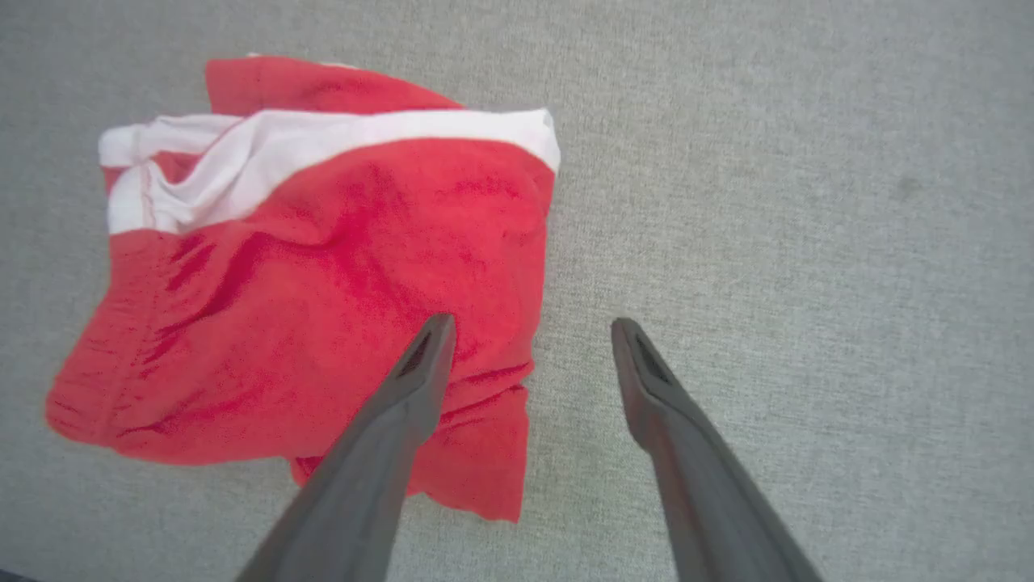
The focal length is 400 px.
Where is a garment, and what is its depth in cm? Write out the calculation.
Position in the image: (328, 208)
Edges: (110, 240), (539, 313)
Size in pixels = sqrt((539 - 110)^2 + (313 - 240)^2) = 435 px
Actual size: about 16.2 cm
Depth = focal length * actual size / size in pixels = 400 * 16.2 / 435 = 14.9 cm
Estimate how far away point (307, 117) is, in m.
0.146
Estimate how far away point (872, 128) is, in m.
0.165
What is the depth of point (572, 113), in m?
0.166
